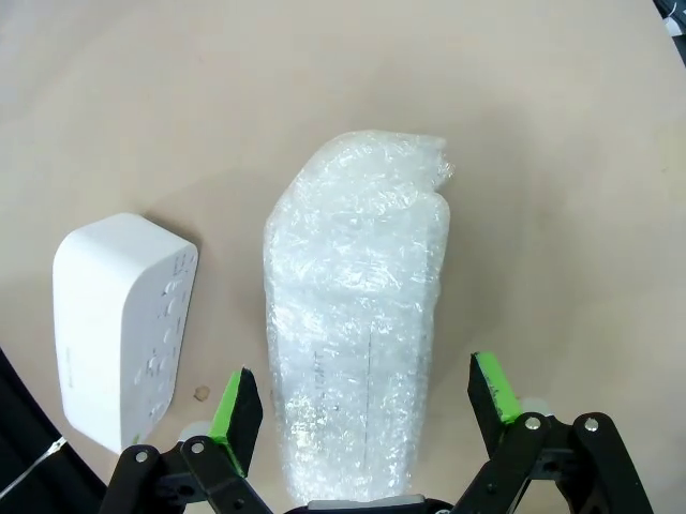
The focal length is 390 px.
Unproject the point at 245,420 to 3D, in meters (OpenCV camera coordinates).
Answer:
(-0.033, 0.056, 0.125)

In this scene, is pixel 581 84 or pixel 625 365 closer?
pixel 581 84

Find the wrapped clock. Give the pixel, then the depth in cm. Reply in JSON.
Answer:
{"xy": [359, 310], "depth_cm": 11.7}

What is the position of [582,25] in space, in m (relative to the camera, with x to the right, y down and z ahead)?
(0.119, -0.116, 0.139)

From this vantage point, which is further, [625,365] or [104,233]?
[625,365]

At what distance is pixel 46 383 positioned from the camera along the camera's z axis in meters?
0.28

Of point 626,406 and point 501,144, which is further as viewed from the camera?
point 626,406

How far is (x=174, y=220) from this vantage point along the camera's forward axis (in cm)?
20.5

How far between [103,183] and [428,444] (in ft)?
0.86

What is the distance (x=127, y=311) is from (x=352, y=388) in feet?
0.33

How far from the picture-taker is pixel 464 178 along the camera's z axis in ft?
0.57

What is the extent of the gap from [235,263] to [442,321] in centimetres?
11.5

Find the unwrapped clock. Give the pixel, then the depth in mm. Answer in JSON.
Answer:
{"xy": [123, 327], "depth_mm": 149}

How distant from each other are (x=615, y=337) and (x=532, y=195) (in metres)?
0.10

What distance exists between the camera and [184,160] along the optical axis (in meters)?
0.19

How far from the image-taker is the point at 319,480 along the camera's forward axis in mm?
145

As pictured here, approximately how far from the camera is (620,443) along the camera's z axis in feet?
0.24

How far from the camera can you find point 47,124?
0.661ft

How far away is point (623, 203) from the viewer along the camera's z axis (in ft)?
0.53
